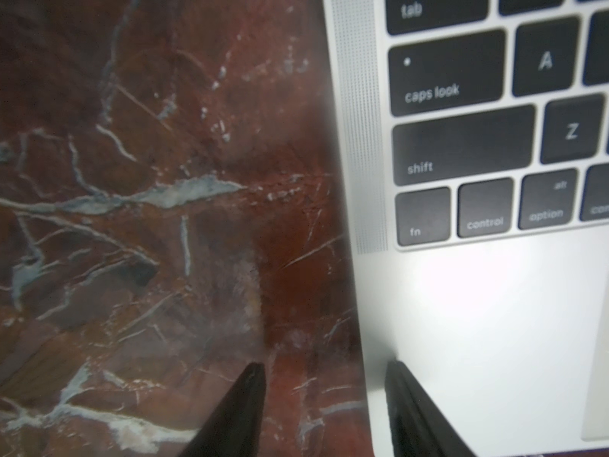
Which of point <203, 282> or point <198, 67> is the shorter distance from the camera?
Point <198, 67>.
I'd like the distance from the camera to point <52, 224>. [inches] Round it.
~4 inches.
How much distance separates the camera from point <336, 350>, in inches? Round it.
~4 inches.
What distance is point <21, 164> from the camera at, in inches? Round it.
~4 inches.
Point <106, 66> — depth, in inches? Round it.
~3 inches.
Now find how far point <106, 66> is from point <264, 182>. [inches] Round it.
~2 inches.
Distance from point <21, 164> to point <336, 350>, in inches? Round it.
~5 inches.
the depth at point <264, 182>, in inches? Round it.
~3 inches.
